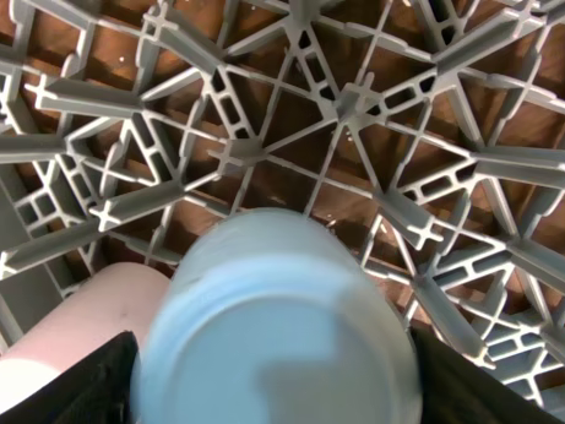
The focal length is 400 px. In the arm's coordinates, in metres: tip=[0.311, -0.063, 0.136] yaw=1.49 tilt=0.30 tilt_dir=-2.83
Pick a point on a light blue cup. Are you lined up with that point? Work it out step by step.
Light blue cup: pixel (280, 363)
Going straight down, the gripper lands at: (262, 364)
Offset right in the picture ≈ 0.006 m
Offset up in the picture ≈ 0.013 m
Picture right, in the arm's axes = (cos(yaw), sin(yaw)) = (cos(1.49), sin(1.49)) = (0.081, 0.997)
Picture up, in the arm's axes = (-sin(yaw), cos(yaw)) = (-0.997, 0.081)
Move = offset right · picture right + offset up · picture up = 0.006 · (0.081, 0.997) + 0.013 · (-0.997, 0.081) = (-0.012, 0.007) m
Goal = tip + move = (0.311, -0.063) + (-0.012, 0.007) = (0.299, -0.056) m
Distance to move = √((-0.012)² + 0.007²) = 0.014 m
Lined up (within 0.02 m)? 0.014 < 0.02, so yes
